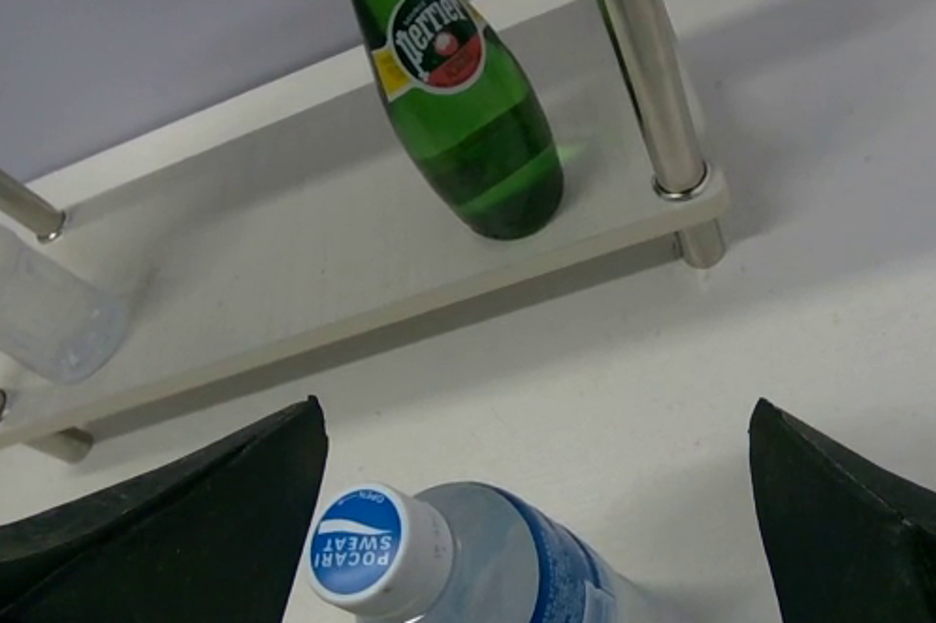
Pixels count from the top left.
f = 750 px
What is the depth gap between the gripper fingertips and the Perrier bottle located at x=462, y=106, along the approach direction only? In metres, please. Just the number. 0.197
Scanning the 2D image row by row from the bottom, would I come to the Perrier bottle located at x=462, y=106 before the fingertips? no
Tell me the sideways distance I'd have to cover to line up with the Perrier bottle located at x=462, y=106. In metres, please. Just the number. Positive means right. -0.038
